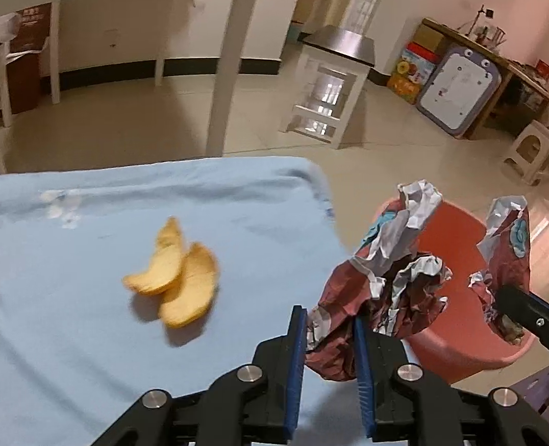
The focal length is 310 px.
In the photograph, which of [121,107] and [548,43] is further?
[548,43]

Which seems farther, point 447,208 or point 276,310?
point 447,208

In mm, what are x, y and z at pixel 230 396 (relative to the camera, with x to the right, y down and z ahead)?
(-13, 44, 72)

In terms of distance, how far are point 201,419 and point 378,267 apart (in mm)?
80

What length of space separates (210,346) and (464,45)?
271.5cm

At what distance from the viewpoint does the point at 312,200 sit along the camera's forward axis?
336mm

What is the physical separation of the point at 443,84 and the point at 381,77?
58.2 cm

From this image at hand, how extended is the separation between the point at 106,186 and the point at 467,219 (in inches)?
16.62

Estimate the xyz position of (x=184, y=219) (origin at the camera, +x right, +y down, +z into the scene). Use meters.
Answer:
(-0.086, -0.003, 0.289)

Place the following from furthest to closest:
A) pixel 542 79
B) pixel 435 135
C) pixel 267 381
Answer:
1. pixel 542 79
2. pixel 435 135
3. pixel 267 381

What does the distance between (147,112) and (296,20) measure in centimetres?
231.8

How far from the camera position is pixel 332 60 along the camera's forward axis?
3.771 ft

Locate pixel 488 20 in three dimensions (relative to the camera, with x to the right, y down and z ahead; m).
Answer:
(2.078, -2.175, 2.175)

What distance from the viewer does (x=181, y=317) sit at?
20.6cm

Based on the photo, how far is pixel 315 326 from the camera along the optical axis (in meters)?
0.121

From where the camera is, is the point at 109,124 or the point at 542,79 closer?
the point at 109,124

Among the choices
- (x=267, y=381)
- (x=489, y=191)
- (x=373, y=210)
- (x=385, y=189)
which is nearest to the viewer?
(x=267, y=381)

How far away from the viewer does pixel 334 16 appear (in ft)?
9.256

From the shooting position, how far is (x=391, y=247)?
0.110 m

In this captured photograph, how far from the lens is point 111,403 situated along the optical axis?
16.3 centimetres

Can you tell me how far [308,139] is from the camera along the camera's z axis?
145.9 cm

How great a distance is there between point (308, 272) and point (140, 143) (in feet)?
3.766

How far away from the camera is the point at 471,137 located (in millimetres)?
2110
